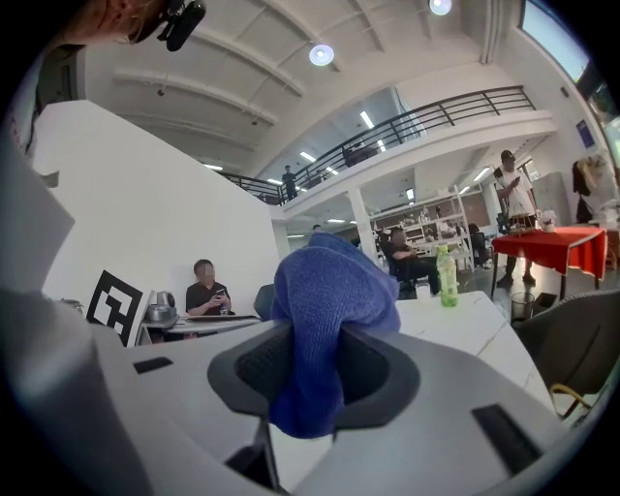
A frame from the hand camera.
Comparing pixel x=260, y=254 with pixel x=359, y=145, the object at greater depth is pixel x=359, y=145.
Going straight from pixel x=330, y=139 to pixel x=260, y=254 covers 5.79 meters.
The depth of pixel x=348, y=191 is 3.30 meters.
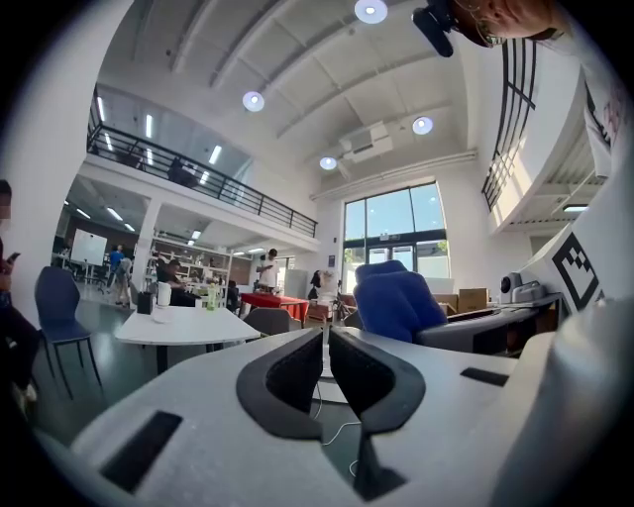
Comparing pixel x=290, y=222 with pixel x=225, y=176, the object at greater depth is pixel x=290, y=222.
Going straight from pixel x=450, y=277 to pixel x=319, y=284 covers 4.11 meters.
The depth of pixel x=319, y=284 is 5.38 meters.
